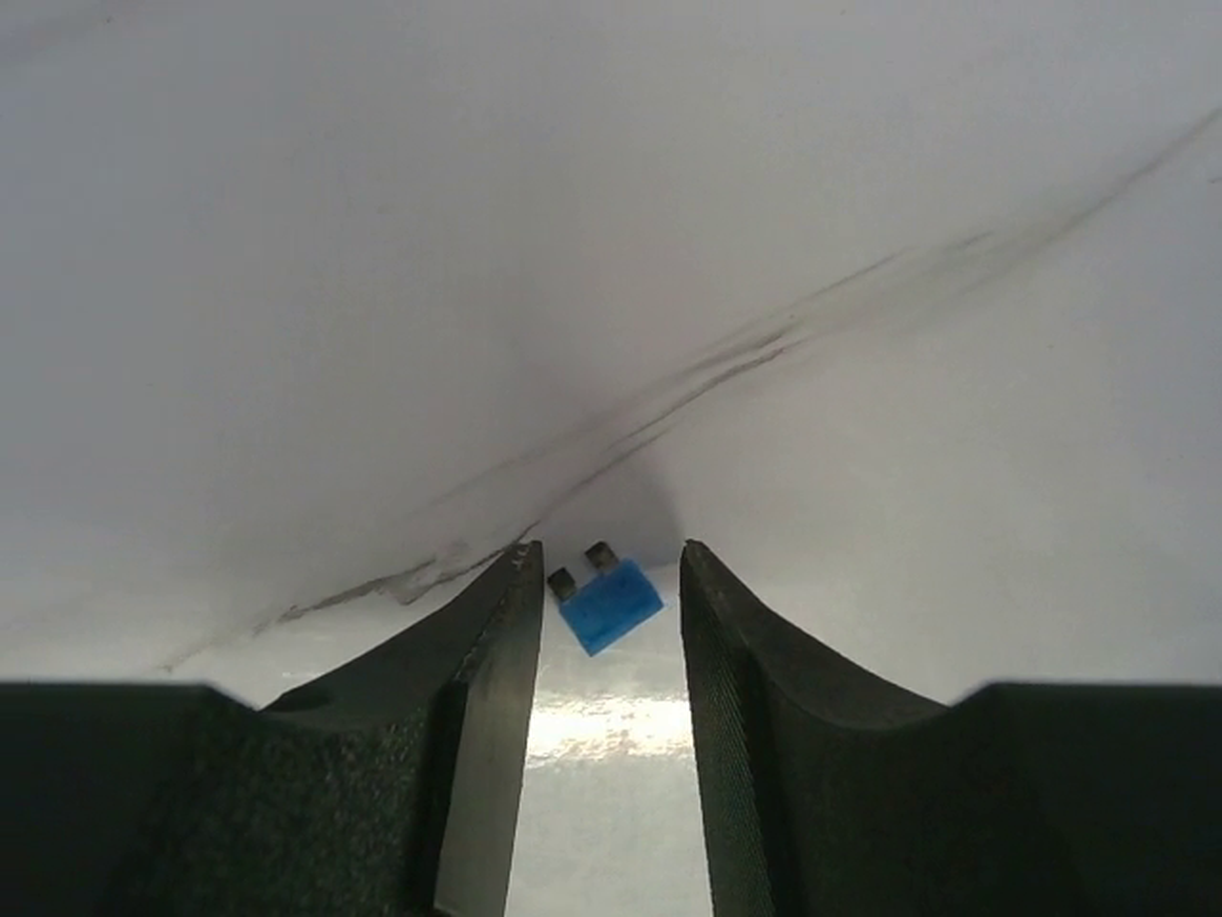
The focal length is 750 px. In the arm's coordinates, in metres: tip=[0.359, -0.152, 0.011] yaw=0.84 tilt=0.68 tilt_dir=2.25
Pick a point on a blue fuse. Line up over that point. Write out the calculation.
Blue fuse: pixel (617, 600)
Spot straight below the gripper: (578, 546)
Gap right in the image ≈ 0.008 m
Gap up in the image ≈ -0.010 m
Image right, in the arm's axes = (cos(yaw), sin(yaw)) = (cos(0.84), sin(0.84)) = (0.667, 0.745)
Image up, in the arm's axes = (-sin(yaw), cos(yaw)) = (-0.745, 0.667)
Move = gap right × image right + gap up × image up = 0.008 × (0.667, 0.745) + (-0.010) × (-0.745, 0.667) = (0.013, -0.001) m
New position = tip + move = (0.359, -0.152) + (0.013, -0.001) = (0.372, -0.153) m
Distance to move = √(0.013² + (-0.001)²) = 0.013 m
Lined up already (within 0.02 m)? 0.013 < 0.02, so yes
